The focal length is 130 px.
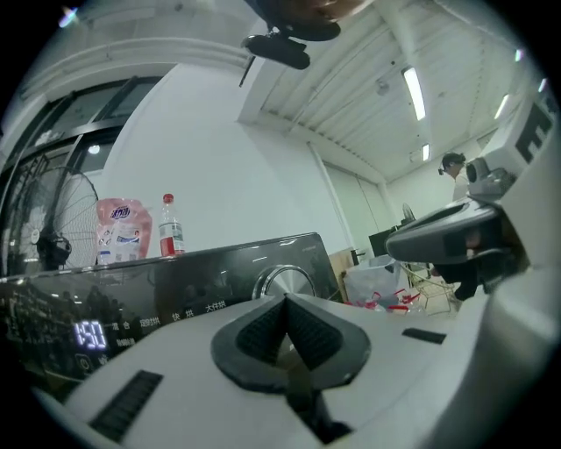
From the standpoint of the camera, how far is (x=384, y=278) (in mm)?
982

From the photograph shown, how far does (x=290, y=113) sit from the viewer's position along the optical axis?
1.483 metres

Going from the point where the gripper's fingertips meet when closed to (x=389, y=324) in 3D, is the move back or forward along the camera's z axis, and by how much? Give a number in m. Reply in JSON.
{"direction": "back", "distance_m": 0.066}

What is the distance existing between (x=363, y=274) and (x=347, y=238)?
1.721ft

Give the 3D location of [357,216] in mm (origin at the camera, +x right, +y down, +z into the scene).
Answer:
(1355, -161, 2193)

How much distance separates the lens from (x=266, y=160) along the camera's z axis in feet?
3.981

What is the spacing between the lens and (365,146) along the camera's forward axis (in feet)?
7.609

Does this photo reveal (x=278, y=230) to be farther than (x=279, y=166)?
No

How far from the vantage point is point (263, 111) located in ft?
4.409

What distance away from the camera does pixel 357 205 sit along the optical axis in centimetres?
230.8

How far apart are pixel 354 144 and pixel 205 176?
276.9 centimetres

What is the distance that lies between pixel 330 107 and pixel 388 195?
305.9cm

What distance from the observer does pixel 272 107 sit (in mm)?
1346

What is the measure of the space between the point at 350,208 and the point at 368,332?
7.858 ft

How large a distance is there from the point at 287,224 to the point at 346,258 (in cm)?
88.5

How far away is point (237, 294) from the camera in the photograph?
0.117 m

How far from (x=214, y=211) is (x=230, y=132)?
2.785 ft

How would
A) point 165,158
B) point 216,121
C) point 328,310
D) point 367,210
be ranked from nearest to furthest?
1. point 328,310
2. point 165,158
3. point 216,121
4. point 367,210

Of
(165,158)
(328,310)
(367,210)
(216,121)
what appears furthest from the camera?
(367,210)

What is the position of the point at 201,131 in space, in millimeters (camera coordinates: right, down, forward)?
(-716, -836, 921)

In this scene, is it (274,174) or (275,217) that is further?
(274,174)

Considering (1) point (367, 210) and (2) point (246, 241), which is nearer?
(2) point (246, 241)

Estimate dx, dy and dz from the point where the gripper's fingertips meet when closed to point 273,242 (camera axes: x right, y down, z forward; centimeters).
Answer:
(-1.7, -3.3, 4.1)

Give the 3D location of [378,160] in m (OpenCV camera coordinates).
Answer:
(2.544, -1.699, 2.841)

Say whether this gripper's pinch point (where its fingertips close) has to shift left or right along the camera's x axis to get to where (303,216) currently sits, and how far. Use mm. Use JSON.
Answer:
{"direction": "right", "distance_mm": 203}

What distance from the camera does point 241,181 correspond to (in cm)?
100.6

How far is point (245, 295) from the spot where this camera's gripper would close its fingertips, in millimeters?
46
